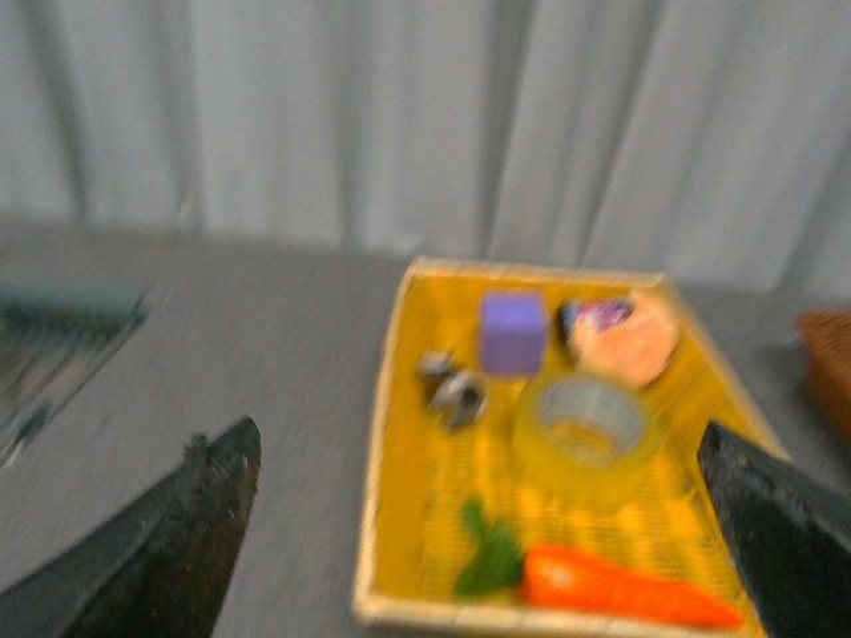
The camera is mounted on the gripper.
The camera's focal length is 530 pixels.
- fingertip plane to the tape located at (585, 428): 280 millimetres
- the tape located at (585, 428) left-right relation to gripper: Right
